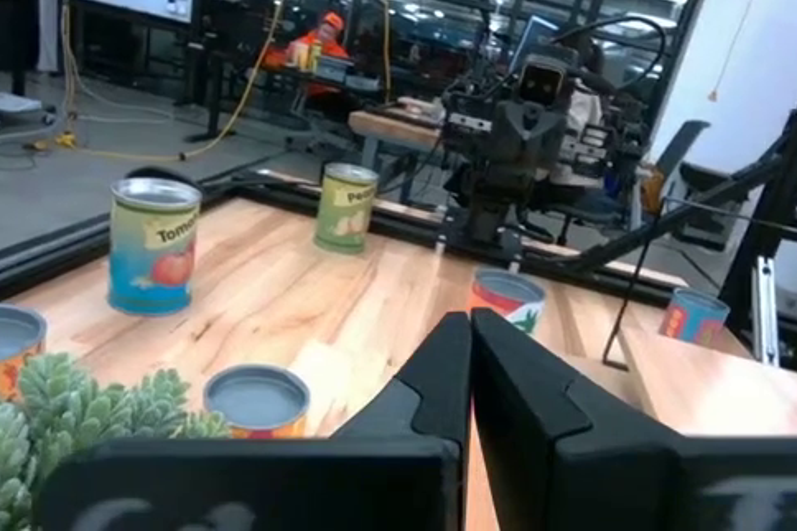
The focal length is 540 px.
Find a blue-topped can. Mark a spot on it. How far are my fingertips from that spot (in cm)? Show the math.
Where the fingertips would meet: at (467, 333), depth ≈ 11.0 cm
Blue-topped can: at (155, 202), depth ≈ 43.1 cm
Forward = object depth − fingertip depth = 43.1 − 11.0 = 32.1 cm
Right of the fingertips ≈ -22.3 cm
Down from the fingertips ≈ -5.0 cm
Distance = √(forward² + right² + down²) = √(32.1² + (-22.3)² + (-5.0)²) = 39.4 cm
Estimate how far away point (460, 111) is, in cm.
59.7
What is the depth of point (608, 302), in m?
0.729
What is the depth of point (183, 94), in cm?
455.3
